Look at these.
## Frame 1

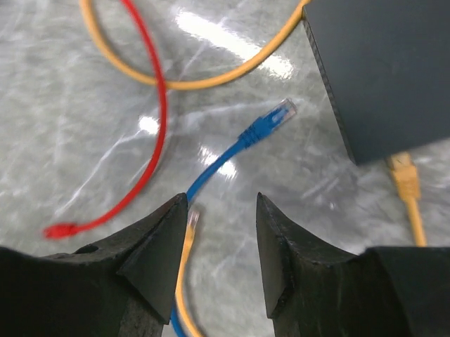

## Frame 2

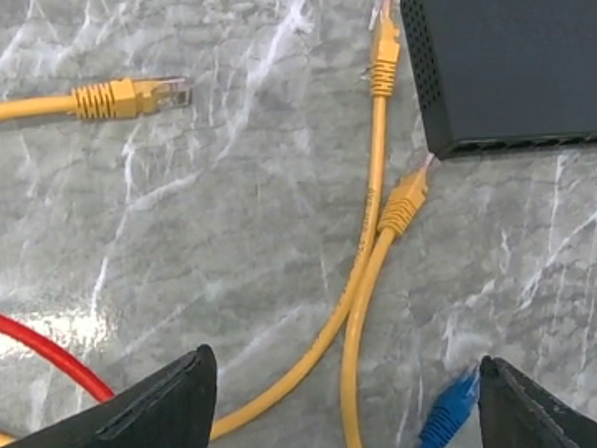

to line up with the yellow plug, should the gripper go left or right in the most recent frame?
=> Left.
